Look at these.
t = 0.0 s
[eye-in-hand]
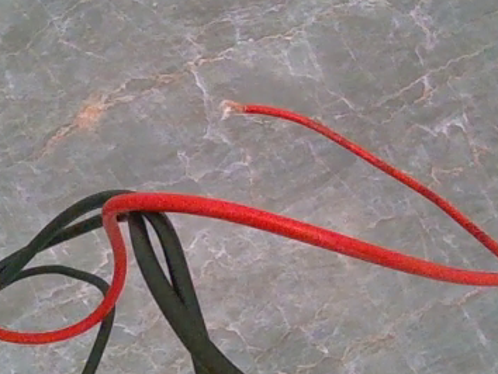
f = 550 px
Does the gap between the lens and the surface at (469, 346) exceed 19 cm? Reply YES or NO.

YES.

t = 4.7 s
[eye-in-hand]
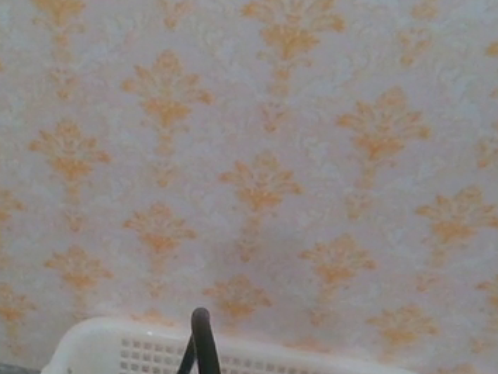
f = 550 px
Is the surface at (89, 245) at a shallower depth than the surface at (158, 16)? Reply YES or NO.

NO.

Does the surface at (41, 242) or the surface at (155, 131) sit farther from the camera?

The surface at (41, 242).

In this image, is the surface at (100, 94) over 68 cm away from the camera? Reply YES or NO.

NO.

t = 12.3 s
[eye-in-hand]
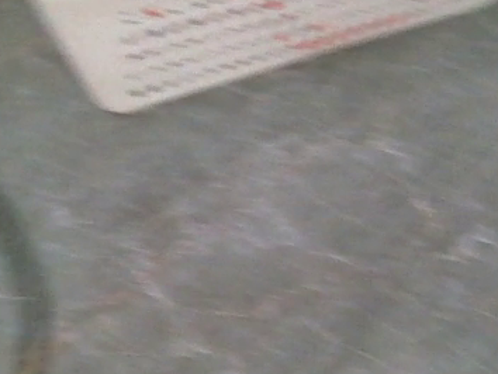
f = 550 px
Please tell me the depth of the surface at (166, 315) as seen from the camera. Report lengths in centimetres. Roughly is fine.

23 cm.

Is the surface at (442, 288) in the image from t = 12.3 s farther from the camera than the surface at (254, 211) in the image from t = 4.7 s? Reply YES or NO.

NO.

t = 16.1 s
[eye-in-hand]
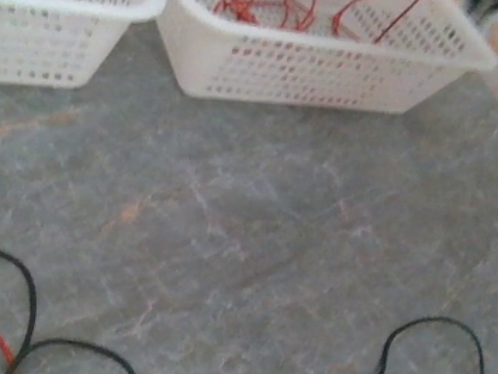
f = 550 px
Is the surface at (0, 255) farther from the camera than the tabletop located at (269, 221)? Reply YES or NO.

NO.

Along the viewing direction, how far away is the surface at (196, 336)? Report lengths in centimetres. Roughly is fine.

35 cm.

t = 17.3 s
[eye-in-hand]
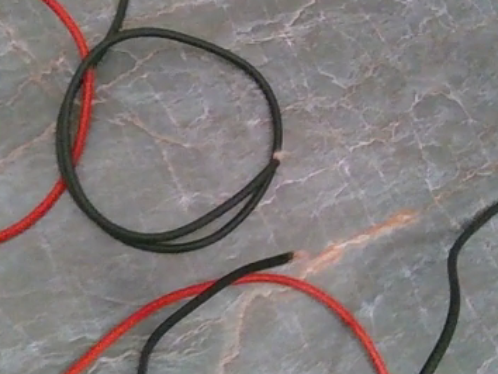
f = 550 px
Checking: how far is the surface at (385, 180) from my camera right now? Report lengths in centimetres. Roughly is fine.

22 cm.

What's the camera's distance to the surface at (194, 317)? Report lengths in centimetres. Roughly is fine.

19 cm.

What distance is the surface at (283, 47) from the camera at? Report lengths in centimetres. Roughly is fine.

22 cm.

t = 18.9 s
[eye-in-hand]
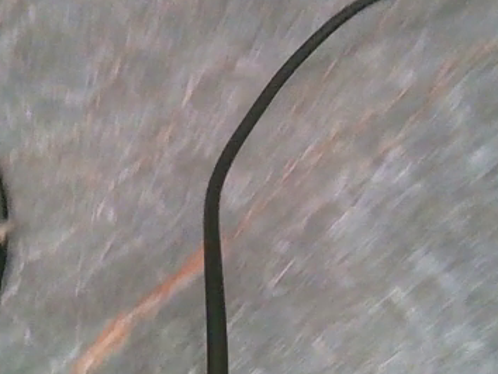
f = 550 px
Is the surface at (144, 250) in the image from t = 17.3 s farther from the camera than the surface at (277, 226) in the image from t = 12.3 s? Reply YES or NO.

NO.

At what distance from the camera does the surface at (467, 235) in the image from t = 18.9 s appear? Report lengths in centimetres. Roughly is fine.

17 cm.

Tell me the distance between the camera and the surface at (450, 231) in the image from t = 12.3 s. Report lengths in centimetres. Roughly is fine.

27 cm.

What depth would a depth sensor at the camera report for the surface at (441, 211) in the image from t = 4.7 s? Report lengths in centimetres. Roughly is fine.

40 cm.

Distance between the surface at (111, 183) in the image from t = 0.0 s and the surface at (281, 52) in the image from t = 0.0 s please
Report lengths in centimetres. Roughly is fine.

12 cm.

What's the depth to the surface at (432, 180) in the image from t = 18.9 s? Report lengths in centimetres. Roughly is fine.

17 cm.

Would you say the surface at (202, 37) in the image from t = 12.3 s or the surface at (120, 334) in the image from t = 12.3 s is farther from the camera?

The surface at (202, 37) in the image from t = 12.3 s.

